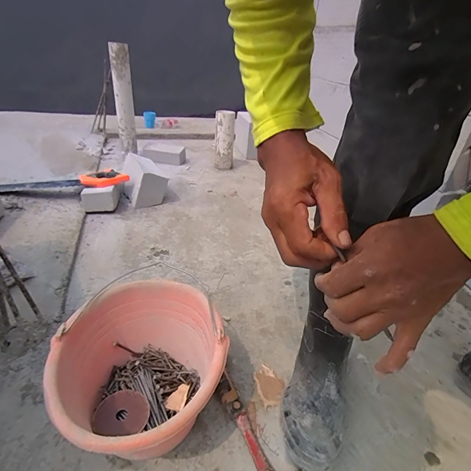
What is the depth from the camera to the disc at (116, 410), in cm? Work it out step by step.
Opposite edges: (93, 413), (150, 413)
Actual size across the view ≈ 8.3 cm
Size in the image = 150 - 93 = 57 px
Focal length ≈ 320 px
Distance = focal length · actual size / size in the image = 320 · 8.3 / 57 = 46.6 cm
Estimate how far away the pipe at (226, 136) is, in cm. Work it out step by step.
Opposite edges: (225, 110), (223, 170)
Actual size across the view ≈ 28.8 cm
Size in the image = √((225 - 223)² + (170 - 110)²) = 60 px
Distance = focal length · actual size / size in the image = 320 · 28.8 / 60 = 153.6 cm
